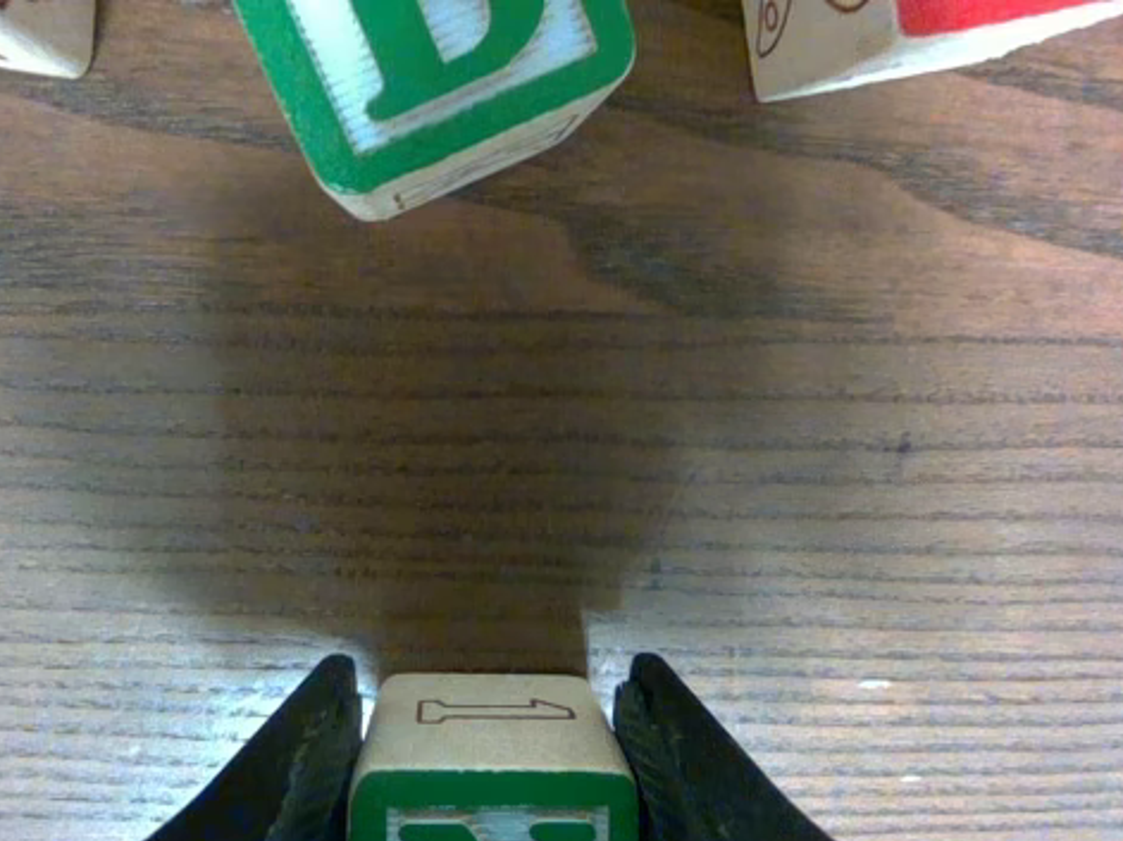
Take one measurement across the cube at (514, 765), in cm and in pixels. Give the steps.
Physical span ~ 2.7 cm
Edges: (358, 765), (625, 765)
Span in the image = 625 - 358 = 267 px
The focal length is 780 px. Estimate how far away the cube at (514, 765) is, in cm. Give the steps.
Distance from the camera = focal length * physical span / span in the image = 780 * 2.7 / 267 = 7.9 cm
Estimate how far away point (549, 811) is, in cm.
7.5
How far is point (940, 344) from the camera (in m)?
0.10
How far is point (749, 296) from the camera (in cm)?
10.1
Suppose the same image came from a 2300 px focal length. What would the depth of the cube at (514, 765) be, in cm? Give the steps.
Distance from the camera = focal length * physical span / span in the image = 2300 * 2.7 / 267 = 23.3 cm
